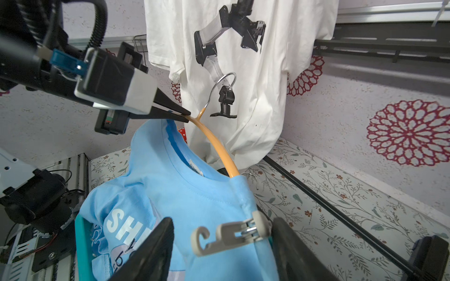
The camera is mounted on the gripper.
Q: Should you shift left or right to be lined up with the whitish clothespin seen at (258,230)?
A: right
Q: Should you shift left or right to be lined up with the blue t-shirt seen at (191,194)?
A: left
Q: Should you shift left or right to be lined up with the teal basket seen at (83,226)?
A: left
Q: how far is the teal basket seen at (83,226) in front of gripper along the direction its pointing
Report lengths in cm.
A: 12.8
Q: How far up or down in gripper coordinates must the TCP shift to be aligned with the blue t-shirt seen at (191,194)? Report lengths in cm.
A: down 5.3
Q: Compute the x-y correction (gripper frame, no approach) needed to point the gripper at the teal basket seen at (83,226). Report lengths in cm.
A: left 26.2 / down 18.2
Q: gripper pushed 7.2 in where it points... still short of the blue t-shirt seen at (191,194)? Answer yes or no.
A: No
